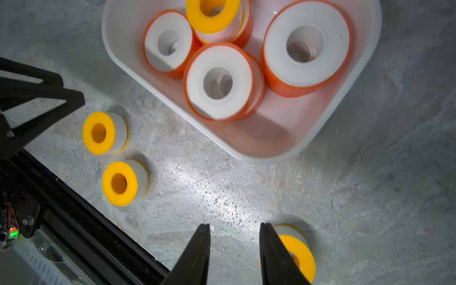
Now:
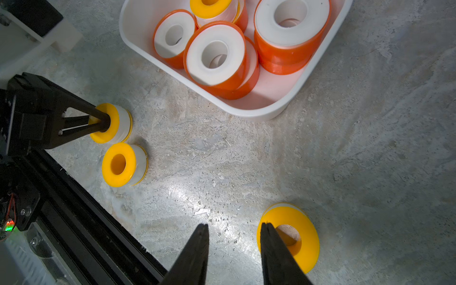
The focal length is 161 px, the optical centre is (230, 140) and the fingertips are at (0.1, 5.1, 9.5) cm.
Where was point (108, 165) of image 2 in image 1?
[109, 184]
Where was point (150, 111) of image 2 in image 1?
[146, 125]
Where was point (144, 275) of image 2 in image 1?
[154, 275]
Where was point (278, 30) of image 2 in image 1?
[289, 64]
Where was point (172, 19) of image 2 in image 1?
[164, 20]
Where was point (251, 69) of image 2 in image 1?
[256, 96]
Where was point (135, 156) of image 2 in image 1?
[136, 177]
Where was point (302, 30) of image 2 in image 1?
[315, 68]
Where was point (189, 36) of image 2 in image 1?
[186, 50]
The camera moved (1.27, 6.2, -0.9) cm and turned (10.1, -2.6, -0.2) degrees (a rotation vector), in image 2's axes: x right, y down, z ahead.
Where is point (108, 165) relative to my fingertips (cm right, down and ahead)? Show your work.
In image 1: (109, 184)
Lens distortion: small
With the camera's turn undone = (109, 184) rotated by (-10.1, 2.6, 0.2) degrees = (112, 214)
Parallax in y = 214 − 165 = 49 px
Pixels from centre = 214 − 140 = 74 px
Depth = (focal length × move down − pixels from centre × move ahead) / parallax = (161 × 6.2 − 74 × (-0.9)) / 49 = (998.2 − (-66.6)) / 49 = 1064.8 / 49 = 21.7 cm
Right of the camera ≈ -16.6 cm
Down from the camera ≈ 3.1 cm
Offset = (right, down, depth) − fingertips = (-16.6, 3.1, 21.7) − (0.1, 5.1, 9.5) = (-16.7, -2.0, 12.2) cm
Between the fingers? no
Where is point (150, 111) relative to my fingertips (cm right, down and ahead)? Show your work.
In image 1: (146, 125)
Lens distortion: small
With the camera's turn undone = (146, 125) rotated by (-10.1, 2.6, 0.2) degrees = (155, 153)
Parallax in y = 153 − 111 = 42 px
Pixels from centre = 153 − 140 = 13 px
Depth = (focal length × move down − pixels from centre × move ahead) / parallax = (161 × 6.2 − 13 × (-0.9)) / 42 = (998.2 − (-11.7)) / 42 = 1009.9 / 42 = 24.0 cm
Right of the camera ≈ -12.0 cm
Down from the camera ≈ -4.0 cm
Offset = (right, down, depth) − fingertips = (-12.0, -4.0, 24.0) − (0.1, 5.1, 9.5) = (-12.1, -9.1, 14.5) cm
Between the fingers? no
